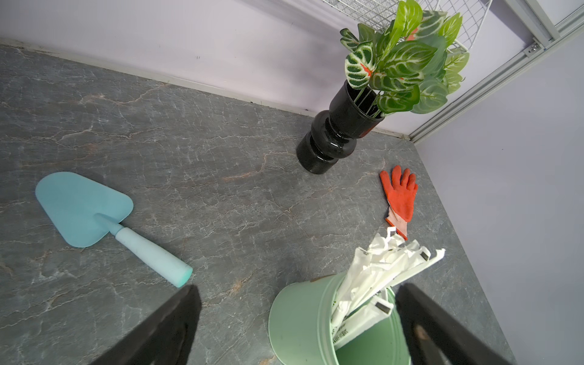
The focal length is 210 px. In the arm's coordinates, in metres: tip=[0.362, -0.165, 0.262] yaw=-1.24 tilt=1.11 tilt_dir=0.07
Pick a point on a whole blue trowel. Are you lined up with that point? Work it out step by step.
Whole blue trowel: pixel (85, 208)
Spot straight below the gripper: (212, 313)
Gap right in the picture ~ -0.177 m
Gap up in the picture ~ 0.104 m
Picture right, in the arm's axes = (cos(yaw), sin(yaw)) = (cos(-1.24), sin(-1.24)) = (0.325, -0.946)
Picture up, in the arm's axes = (-sin(yaw), cos(yaw)) = (0.946, 0.325)
Move = gap right * picture right + gap up * picture up = -0.177 * (0.325, -0.946) + 0.104 * (0.946, 0.325) = (0.041, 0.201) m
Goal = tip + move = (0.362, -0.165) + (0.041, 0.201) = (0.403, 0.036) m
Length of the move = sqrt(0.041**2 + 0.201**2) = 0.205 m
Lined up (within 0.02 m)? 0.205 >= 0.02, so no
